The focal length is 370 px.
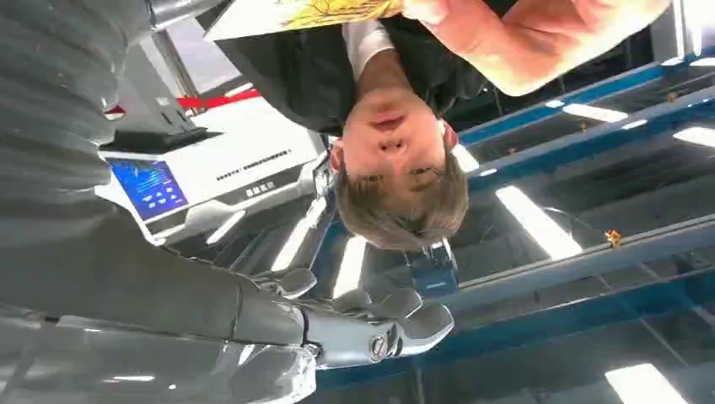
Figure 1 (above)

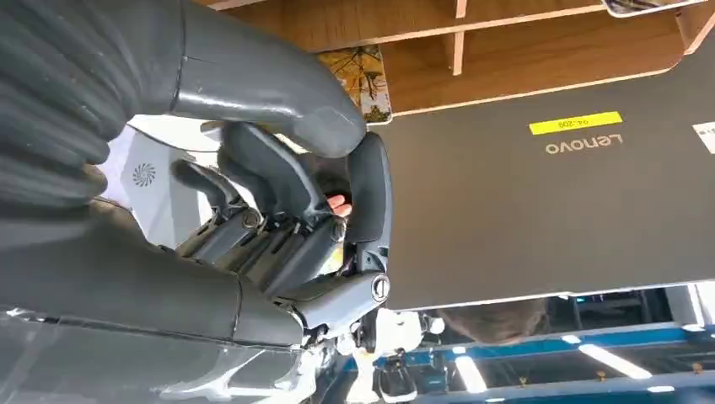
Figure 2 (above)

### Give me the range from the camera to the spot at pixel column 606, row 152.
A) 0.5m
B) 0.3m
B) 0.3m

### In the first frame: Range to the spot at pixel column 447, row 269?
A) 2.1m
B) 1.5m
A) 2.1m

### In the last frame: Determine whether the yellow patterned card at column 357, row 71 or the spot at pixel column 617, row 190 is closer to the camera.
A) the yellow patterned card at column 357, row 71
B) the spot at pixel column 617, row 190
A) the yellow patterned card at column 357, row 71

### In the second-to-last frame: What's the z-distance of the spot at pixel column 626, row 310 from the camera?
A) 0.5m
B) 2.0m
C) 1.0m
B) 2.0m

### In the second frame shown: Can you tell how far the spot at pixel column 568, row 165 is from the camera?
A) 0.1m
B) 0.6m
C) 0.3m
C) 0.3m

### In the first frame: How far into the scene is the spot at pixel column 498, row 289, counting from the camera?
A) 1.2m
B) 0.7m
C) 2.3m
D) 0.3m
C) 2.3m

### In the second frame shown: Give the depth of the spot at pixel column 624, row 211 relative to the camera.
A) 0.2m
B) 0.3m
B) 0.3m

